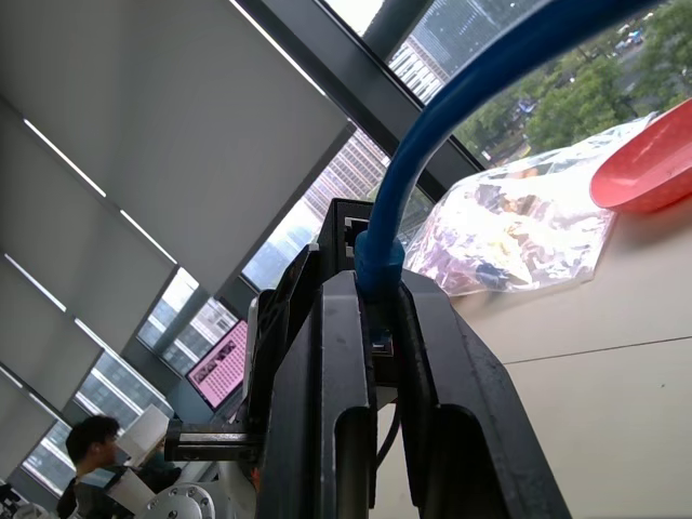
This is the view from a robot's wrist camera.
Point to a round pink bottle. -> Not in frame.
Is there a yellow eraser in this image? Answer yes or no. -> No.
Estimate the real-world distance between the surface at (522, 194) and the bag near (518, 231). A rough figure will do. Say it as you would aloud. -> Six centimetres.
